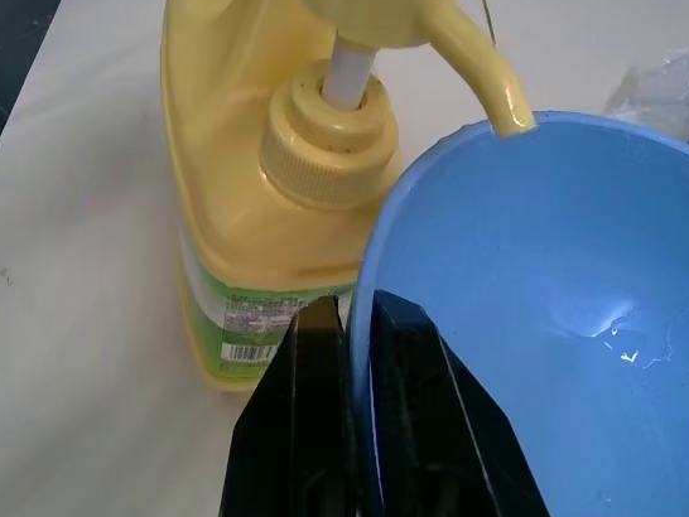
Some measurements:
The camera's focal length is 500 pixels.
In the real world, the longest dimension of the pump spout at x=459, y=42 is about 1.0 inches.
